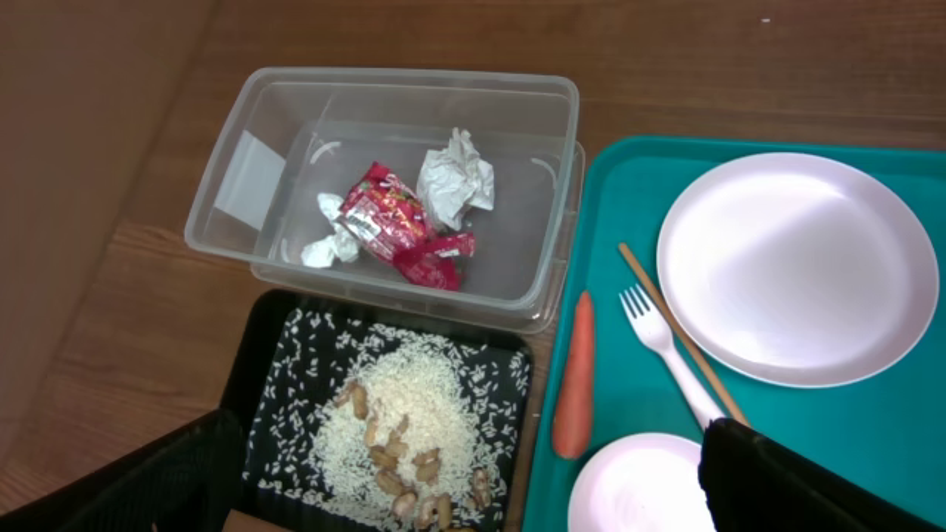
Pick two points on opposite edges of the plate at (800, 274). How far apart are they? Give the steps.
True span: about 18.4 cm
Edge pixels: (798, 154), (798, 386)
Apparent span = 386 - 154 = 232 px
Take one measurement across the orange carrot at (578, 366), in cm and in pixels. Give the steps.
True span: about 13.2 cm
Edge pixels: (569, 459), (586, 291)
Apparent span = sqrt((586 - 569)^2 + (459 - 291)^2) = 169 px
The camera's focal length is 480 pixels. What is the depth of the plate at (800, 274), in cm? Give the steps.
Distance from the camera = focal length * true span / apparent span = 480 * 18.4 / 232 = 38.1 cm
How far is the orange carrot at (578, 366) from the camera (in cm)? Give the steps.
Distance from the camera = focal length * true span / apparent span = 480 * 13.2 / 169 = 37.5 cm
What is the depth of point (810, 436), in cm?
33.9
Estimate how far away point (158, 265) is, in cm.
54.1
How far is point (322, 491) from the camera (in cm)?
41.5
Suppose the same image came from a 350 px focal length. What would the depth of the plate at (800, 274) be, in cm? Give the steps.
Distance from the camera = focal length * true span / apparent span = 350 * 18.4 / 232 = 27.8 cm
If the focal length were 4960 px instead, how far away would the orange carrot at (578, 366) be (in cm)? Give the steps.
Distance from the camera = focal length * true span / apparent span = 4960 * 13.2 / 169 = 387.4 cm
